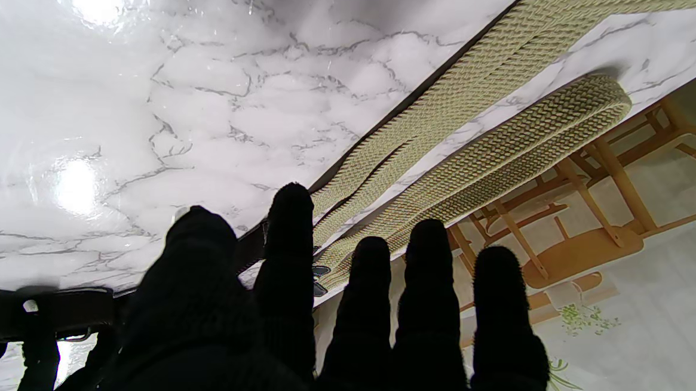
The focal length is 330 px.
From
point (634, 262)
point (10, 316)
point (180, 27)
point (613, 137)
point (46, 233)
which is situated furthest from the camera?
point (613, 137)

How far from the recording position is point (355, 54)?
0.605ft

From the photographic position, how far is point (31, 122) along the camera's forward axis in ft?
0.524

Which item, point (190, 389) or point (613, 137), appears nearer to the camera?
point (190, 389)

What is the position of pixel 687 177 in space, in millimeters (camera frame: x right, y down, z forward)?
(511, -27, 476)

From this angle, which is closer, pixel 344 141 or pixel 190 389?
pixel 190 389

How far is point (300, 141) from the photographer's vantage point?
0.234 metres

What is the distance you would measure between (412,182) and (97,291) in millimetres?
345

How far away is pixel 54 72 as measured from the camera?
144 millimetres

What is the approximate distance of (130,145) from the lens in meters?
0.190

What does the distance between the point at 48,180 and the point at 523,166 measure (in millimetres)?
391

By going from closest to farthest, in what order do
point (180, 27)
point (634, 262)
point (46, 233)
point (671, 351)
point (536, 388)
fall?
point (536, 388)
point (180, 27)
point (46, 233)
point (671, 351)
point (634, 262)

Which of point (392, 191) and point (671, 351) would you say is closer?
point (392, 191)

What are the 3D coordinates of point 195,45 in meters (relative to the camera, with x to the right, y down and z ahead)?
(-0.070, -0.069, 0.153)

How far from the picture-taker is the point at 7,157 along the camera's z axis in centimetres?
17.2

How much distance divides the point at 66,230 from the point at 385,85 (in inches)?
9.83

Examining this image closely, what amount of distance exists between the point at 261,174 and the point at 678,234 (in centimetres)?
59.4

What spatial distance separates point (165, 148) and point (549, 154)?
1.113 feet

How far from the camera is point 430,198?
0.342m

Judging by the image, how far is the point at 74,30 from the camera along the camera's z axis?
0.434 feet

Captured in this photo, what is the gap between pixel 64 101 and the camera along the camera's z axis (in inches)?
6.15

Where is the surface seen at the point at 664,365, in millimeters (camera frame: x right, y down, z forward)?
(434, 233, 423)

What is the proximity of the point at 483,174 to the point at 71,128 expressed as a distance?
0.302 m
